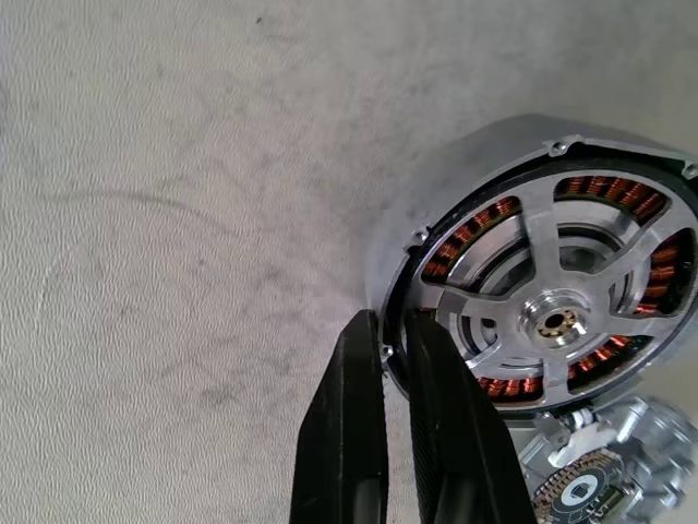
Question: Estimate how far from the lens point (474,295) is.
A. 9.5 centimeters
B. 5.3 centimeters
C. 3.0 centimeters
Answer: A.

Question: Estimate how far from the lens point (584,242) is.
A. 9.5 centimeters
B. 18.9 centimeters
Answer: A.

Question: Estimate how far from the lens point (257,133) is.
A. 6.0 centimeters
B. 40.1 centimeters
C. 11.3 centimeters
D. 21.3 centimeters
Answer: C.

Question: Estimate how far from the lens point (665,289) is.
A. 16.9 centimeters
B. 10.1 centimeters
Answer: B.

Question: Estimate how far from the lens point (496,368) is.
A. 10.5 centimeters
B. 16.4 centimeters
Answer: A.

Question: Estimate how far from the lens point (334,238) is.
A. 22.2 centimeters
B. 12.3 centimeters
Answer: B.

